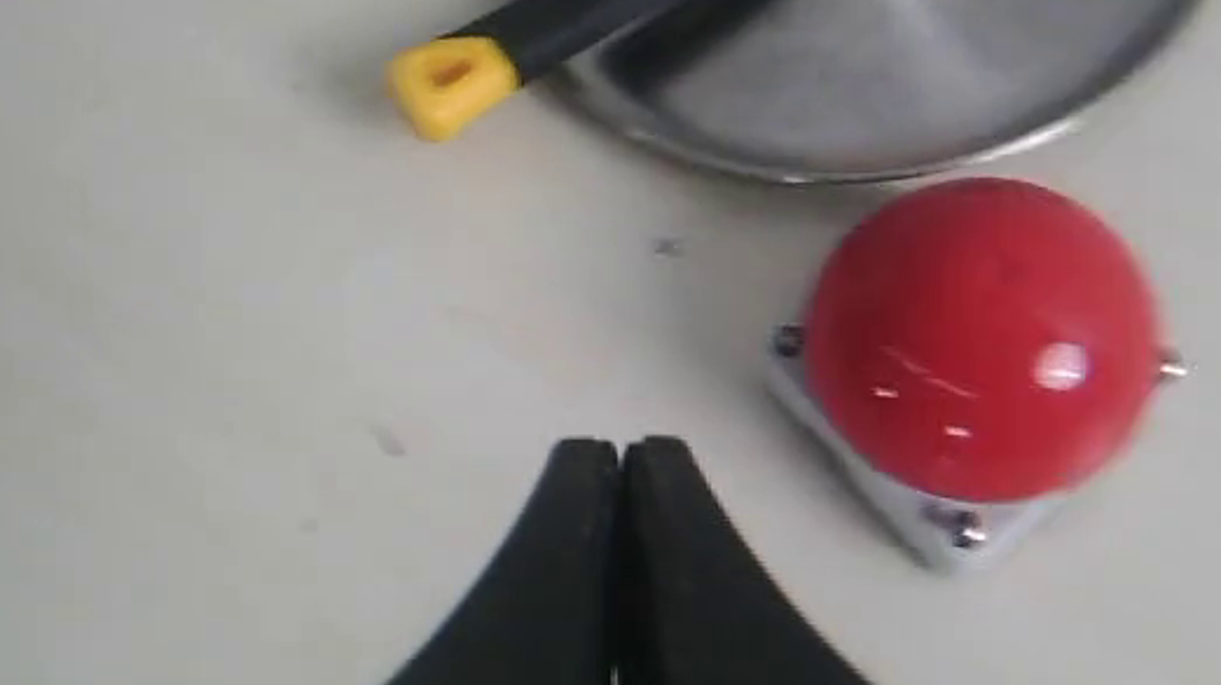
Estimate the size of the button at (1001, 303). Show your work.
True size ≈ 7.9 cm
Endpoints: (910, 487), (1057, 194)
Apparent size = sqrt((1057 - 910)^2 + (487 - 194)^2) = 328 px
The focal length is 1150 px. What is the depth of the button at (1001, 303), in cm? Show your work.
Distance = focal length * true size / apparent size = 1150 * 7.9 / 328 = 27.7 cm
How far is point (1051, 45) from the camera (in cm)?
39.7
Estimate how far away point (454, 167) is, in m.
0.41
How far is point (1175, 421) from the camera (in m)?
0.33
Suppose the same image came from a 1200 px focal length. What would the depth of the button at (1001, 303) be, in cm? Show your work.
Distance = focal length * true size / apparent size = 1200 * 7.9 / 328 = 28.9 cm
